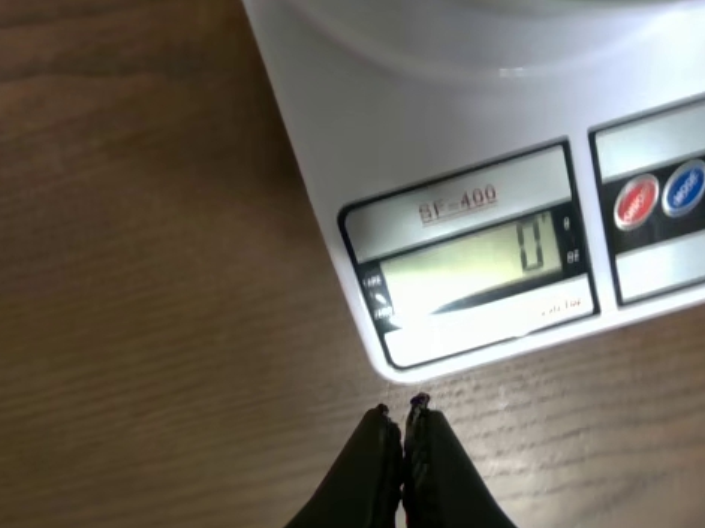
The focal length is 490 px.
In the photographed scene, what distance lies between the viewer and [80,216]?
170 mm

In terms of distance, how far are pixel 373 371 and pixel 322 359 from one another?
0.018 meters

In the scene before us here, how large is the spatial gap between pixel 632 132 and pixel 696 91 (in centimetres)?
2.0

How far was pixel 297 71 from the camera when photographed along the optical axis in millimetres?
129

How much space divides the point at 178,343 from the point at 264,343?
3.0 centimetres

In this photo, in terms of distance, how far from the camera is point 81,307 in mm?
176

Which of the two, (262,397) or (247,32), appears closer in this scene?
(247,32)

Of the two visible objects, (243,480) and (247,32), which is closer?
(247,32)

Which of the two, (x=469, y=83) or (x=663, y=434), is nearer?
(x=469, y=83)

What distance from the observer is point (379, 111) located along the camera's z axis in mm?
130

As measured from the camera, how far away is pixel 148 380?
17.9 centimetres

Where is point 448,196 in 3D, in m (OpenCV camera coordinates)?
(0.027, -0.019, 0.135)

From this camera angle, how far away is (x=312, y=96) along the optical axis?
13.0 cm

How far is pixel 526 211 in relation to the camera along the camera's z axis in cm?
13.5

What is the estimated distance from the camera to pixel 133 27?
0.513 ft

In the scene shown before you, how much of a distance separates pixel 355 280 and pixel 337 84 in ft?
0.179

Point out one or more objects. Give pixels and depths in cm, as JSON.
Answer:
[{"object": "scale", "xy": [418, 132], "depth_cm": 13.1}]

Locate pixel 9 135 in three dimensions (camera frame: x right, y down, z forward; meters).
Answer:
(-0.108, -0.041, 0.167)
